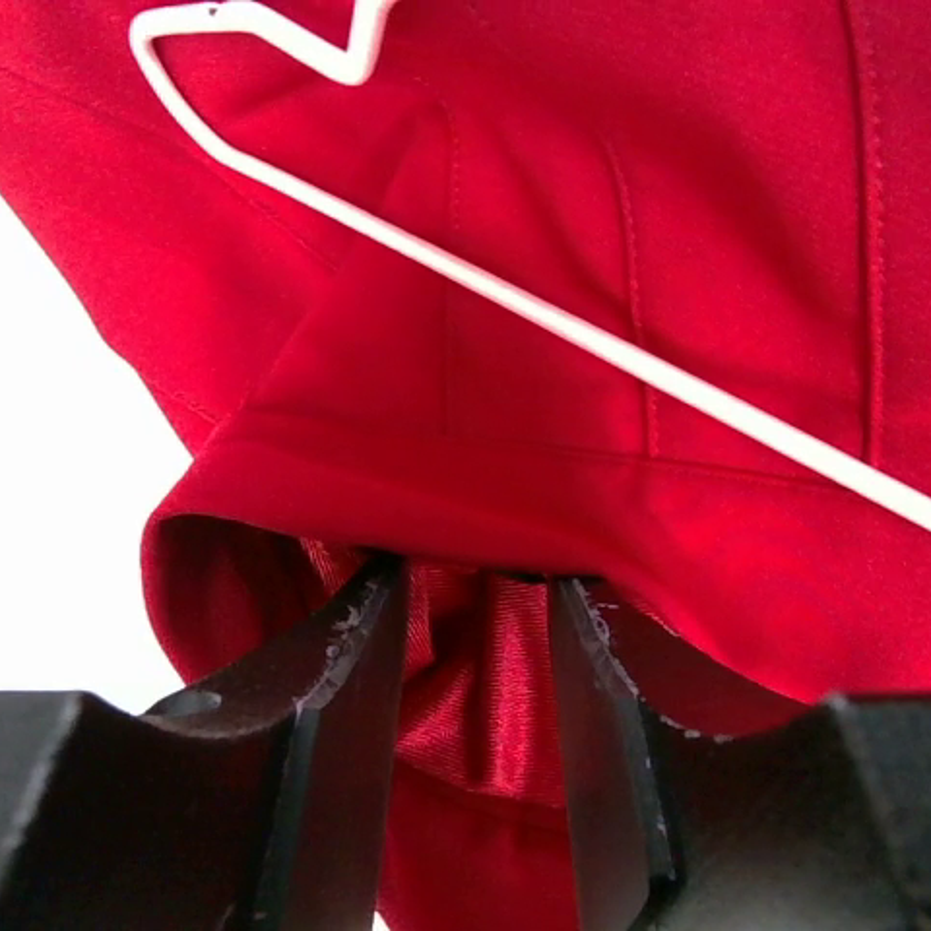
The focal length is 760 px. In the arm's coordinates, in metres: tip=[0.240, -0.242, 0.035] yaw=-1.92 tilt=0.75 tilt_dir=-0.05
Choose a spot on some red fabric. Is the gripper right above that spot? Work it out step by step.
Red fabric: pixel (831, 204)
Spot straight below the gripper: (475, 546)
Error right in the image ≈ 0.061 m
Error up in the image ≈ 0.061 m
Image right, in the arm's axes = (cos(yaw), sin(yaw)) = (cos(-1.92), sin(-1.92)) = (-0.342, -0.940)
Image up, in the arm's axes = (-sin(yaw), cos(yaw)) = (0.940, -0.342)
Move = error right × image right + error up × image up = 0.061 × (-0.342, -0.940) + 0.061 × (0.940, -0.342) = (0.036, -0.078) m
New position = tip + move = (0.240, -0.242) + (0.036, -0.078) = (0.276, -0.320) m
Length of the move = √(0.036² + (-0.078)²) = 0.086 m
Lined up (within 0.02 m)? 0.086 ≥ 0.02, so no
